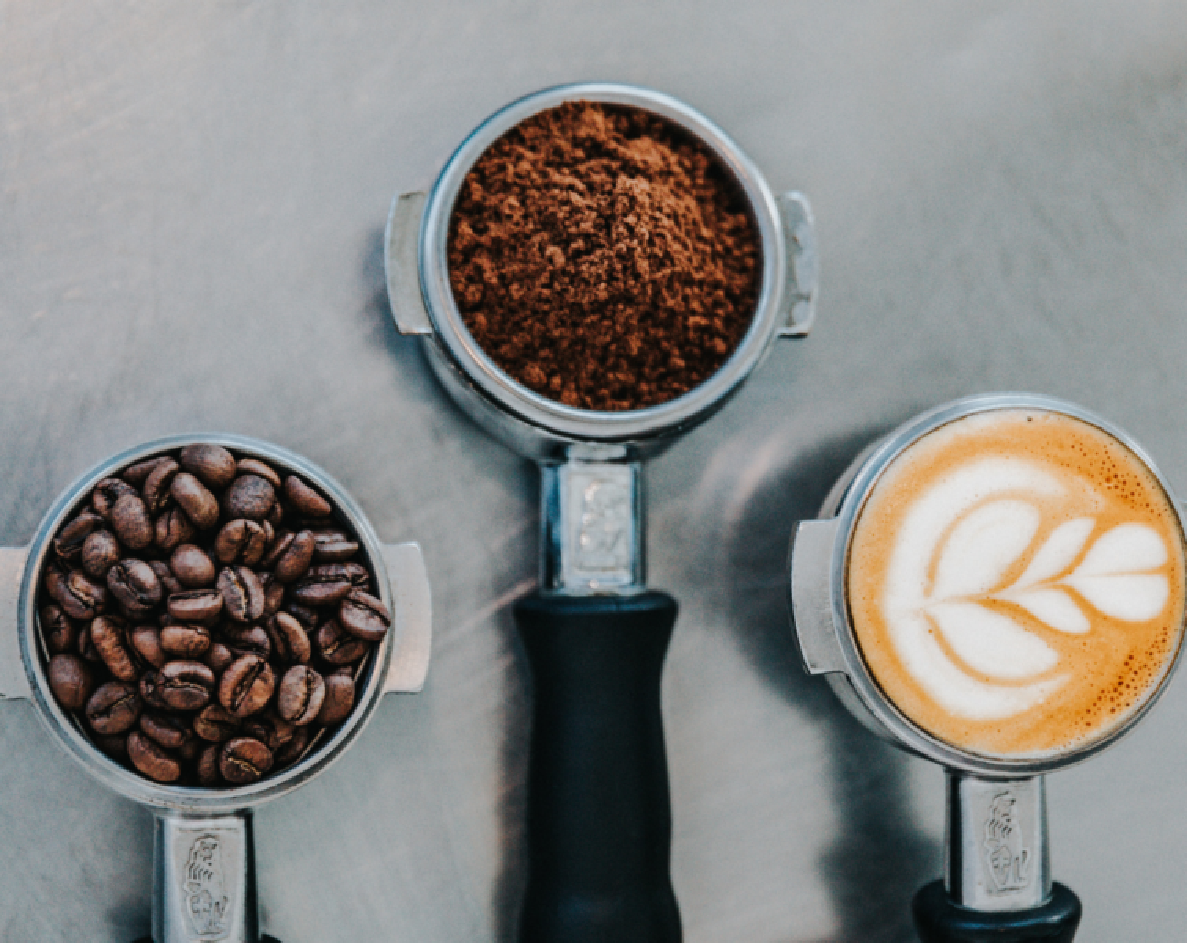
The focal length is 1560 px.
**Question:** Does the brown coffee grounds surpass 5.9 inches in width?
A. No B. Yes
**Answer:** A

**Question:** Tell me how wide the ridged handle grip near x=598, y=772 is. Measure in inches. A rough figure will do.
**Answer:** 1 inch

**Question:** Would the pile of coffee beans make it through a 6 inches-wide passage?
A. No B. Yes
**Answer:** B

